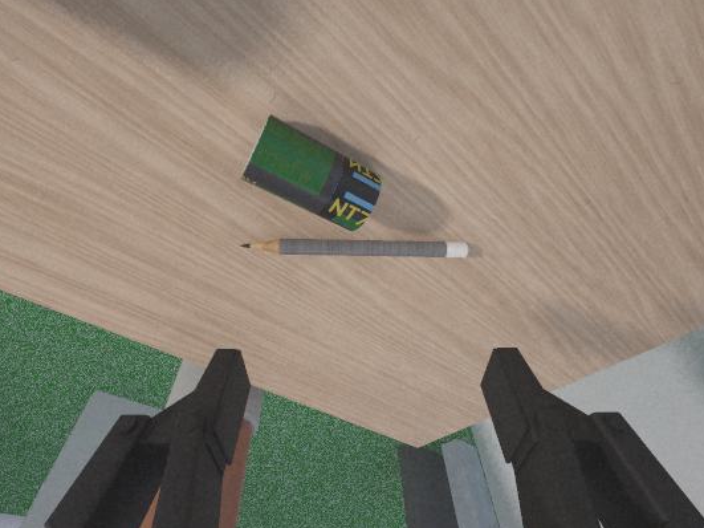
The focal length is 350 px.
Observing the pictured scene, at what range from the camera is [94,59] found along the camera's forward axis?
15.0cm

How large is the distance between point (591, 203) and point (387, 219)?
12.3 centimetres

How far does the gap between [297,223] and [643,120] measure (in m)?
0.192

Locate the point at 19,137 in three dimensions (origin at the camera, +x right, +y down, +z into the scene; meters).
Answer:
(-0.164, -0.063, 0.172)

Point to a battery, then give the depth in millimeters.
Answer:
(312,175), 158 millimeters

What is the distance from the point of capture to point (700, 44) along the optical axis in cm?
15.5

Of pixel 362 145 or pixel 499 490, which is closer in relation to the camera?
pixel 362 145

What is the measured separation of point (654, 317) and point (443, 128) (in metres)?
0.256

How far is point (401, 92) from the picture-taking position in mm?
164

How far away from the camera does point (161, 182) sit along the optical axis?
0.191 meters

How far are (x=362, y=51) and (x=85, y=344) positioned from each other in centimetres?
185.8

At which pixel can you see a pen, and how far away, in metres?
[363,247], 0.217 metres

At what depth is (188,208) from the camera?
0.204 m

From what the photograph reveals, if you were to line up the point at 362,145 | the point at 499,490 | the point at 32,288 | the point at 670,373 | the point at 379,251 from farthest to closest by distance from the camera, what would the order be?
the point at 499,490, the point at 670,373, the point at 32,288, the point at 379,251, the point at 362,145

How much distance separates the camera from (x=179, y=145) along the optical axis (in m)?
0.177

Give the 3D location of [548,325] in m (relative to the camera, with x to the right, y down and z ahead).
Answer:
(0.161, 0.049, 0.293)

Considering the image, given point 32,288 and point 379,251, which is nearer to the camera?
point 379,251

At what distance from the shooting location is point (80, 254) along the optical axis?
0.223 meters

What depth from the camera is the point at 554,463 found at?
8.1 cm
